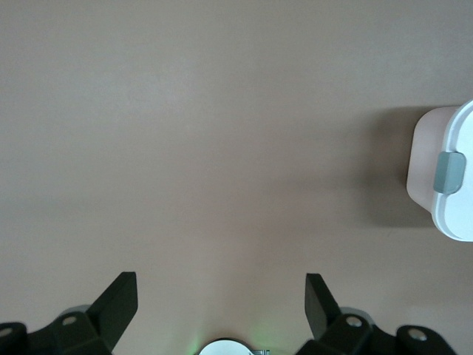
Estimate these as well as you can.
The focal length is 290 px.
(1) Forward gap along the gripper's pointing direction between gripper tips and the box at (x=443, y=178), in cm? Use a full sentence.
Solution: The along-axis distance from the fingertips to the box at (x=443, y=178) works out to 27.9 cm.
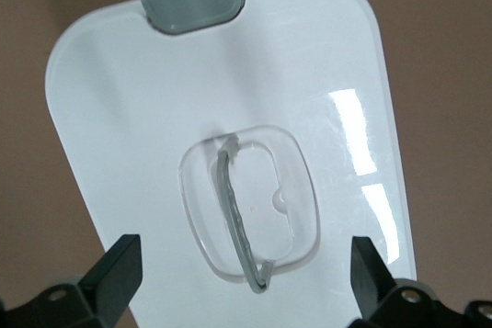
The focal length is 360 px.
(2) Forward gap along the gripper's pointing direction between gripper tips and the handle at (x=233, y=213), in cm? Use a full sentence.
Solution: The along-axis distance from the fingertips to the handle at (x=233, y=213) works out to 9.8 cm.
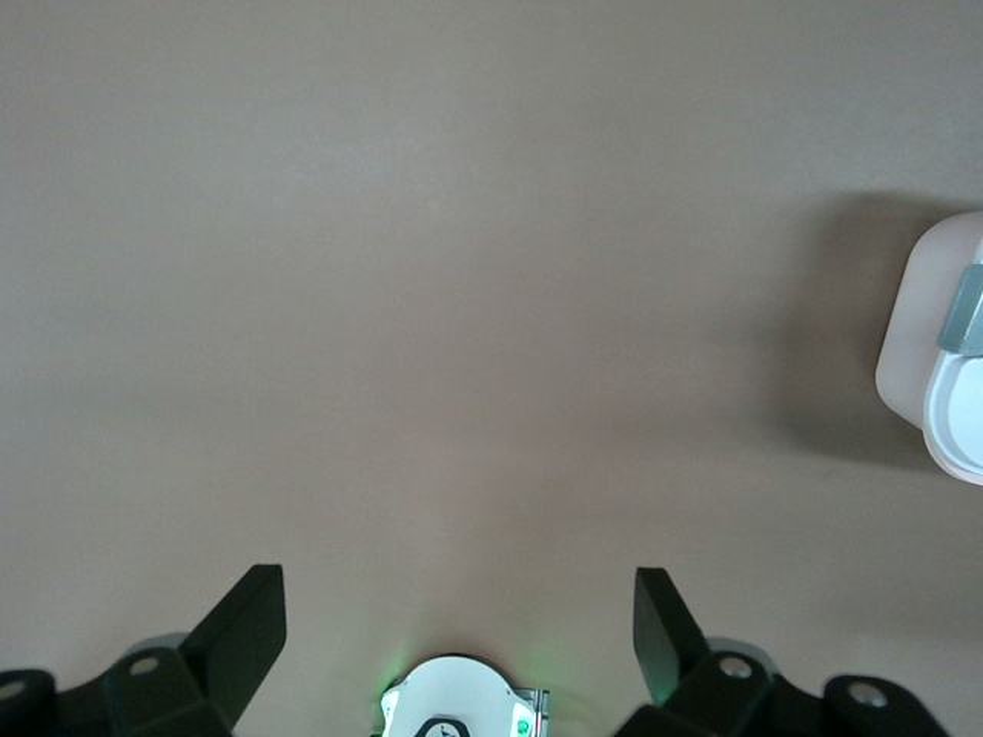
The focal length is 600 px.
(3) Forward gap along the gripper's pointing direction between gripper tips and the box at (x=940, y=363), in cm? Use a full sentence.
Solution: The along-axis distance from the fingertips to the box at (x=940, y=363) works out to 28.2 cm.
